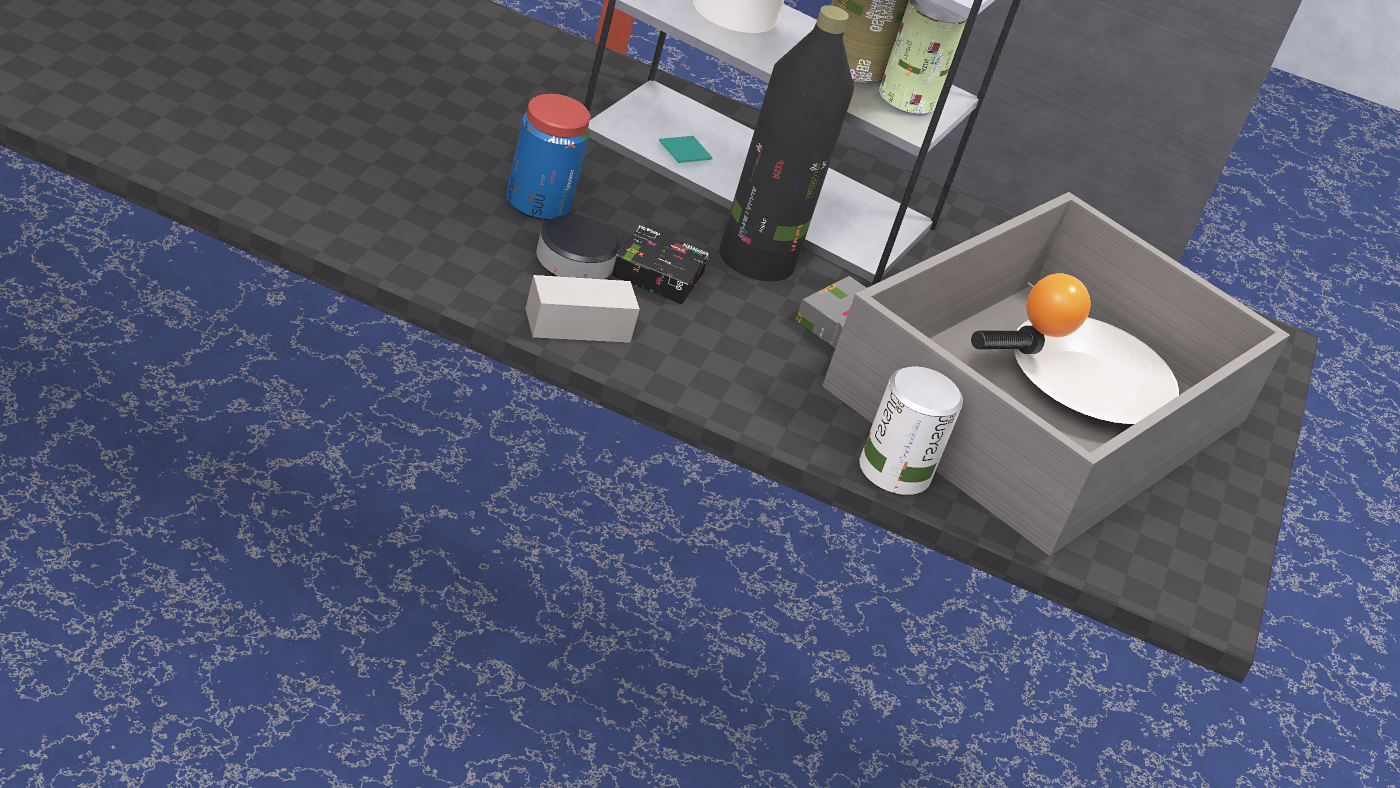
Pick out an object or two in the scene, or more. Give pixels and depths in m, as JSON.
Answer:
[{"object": "tile", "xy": [685, 149], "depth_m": 2.380}, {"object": "block", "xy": [581, 309], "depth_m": 2.037}]

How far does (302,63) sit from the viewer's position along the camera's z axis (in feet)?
7.711

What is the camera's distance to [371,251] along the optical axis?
209.5 cm

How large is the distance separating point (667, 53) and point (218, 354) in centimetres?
145.7

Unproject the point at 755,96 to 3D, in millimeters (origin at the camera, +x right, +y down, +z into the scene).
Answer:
(115, -617, 4201)

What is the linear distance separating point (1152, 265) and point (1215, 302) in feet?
0.272

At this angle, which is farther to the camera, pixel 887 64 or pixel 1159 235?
pixel 1159 235

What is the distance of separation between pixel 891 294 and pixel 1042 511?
0.276 m

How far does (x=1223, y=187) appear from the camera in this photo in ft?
14.401

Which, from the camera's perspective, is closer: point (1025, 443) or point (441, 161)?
point (1025, 443)

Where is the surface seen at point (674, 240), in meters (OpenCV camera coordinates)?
(-0.028, -0.166, 2.196)

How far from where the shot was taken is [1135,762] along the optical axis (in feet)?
9.604

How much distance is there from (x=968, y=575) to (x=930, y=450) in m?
1.246

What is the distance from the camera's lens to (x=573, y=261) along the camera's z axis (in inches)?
83.37

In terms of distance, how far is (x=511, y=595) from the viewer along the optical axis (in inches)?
113.58

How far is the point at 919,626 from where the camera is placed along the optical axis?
3043 mm

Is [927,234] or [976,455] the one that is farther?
[927,234]

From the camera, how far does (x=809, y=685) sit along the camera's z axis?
113.73 inches
